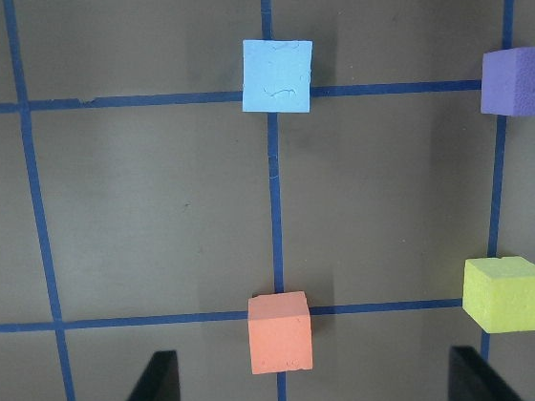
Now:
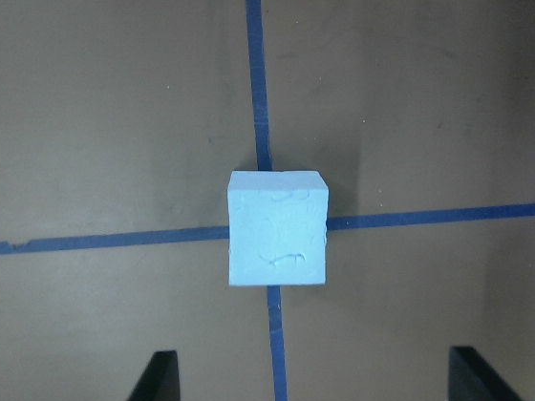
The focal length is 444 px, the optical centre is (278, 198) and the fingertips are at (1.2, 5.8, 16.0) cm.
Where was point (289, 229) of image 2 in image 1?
[285, 70]
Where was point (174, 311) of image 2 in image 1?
[199, 159]
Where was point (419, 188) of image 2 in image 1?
[380, 66]
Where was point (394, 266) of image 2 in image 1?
[362, 127]
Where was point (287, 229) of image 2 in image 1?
[283, 69]
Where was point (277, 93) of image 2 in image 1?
out of view
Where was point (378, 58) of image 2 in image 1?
out of view
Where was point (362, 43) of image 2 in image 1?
out of view
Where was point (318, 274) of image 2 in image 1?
[304, 105]
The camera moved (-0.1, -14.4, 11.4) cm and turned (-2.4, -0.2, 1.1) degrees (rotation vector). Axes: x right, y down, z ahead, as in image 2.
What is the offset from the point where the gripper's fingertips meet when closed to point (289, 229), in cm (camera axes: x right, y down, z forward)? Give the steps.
Match in image 1: (285, 70)
Lens distortion: small
Without the rotation = (285, 70) rotated by (2.4, 0.2, -1.1) degrees = (284, 49)
Disparity in y = 49 - 229 = -180 px
Pixels from centre = 49 - 198 = -149 px
Depth = (focal length · move down - pixels from centre · move ahead) / disparity = (444 · (-14.4) - (-149) · 11.4) / (-180) = (-6393.6 - (-1698.6)) / (-180) = -4695 / (-180) = 26.1 cm
Right of the camera = (x - centre x) · depth / focal length = (289 - 278) · 26.1 / 444 = 0.6 cm
Down from the camera = (y - centre y) · depth / focal length = (229 - 198) · 26.1 / 444 = 1.8 cm
Offset = (right, down, depth) - fingertips = (0.6, 1.8, 26.1) - (1.2, 5.8, 16.0) = (-0.6, -4.0, 10.1) cm
Between the fingers? no
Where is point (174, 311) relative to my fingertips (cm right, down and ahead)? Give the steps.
Match in image 1: (199, 159)
Lens distortion: small
Without the rotation = (199, 159) rotated by (2.4, 0.2, -1.1) degrees = (199, 142)
Disparity in y = 142 - 311 = -169 px
Pixels from centre = 142 - 198 = -56 px
Depth = (focal length · move down - pixels from centre · move ahead) / disparity = (444 · (-14.4) - (-56) · 11.4) / (-169) = (-6393.6 - (-638.4)) / (-169) = -5755.2 / (-169) = 34.1 cm
Right of the camera = (x - centre x) · depth / focal length = (174 - 278) · 34.1 / 444 = -8.0 cm
Down from the camera = (y - centre y) · depth / focal length = (311 - 198) · 34.1 / 444 = 8.7 cm
Offset = (right, down, depth) - fingertips = (-8.0, 8.7, 34.1) - (1.2, 5.8, 16.0) = (-9.2, 2.9, 18.1) cm
Between the fingers? no
